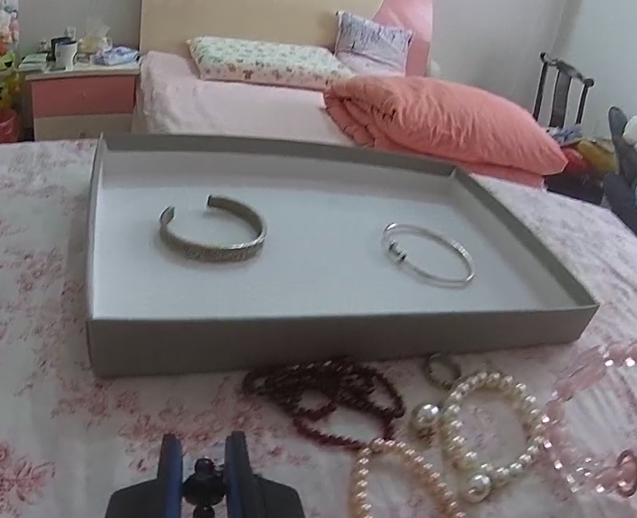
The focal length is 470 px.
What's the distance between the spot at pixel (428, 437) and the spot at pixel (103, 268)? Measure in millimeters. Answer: 194 mm
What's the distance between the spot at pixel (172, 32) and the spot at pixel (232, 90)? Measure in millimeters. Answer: 624 mm
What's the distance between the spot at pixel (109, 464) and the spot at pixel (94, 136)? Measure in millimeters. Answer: 1969 mm
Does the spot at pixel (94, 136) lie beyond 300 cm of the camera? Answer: nope
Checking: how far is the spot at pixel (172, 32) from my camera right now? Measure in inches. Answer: 76.5 in
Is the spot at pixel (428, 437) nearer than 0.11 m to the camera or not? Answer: nope
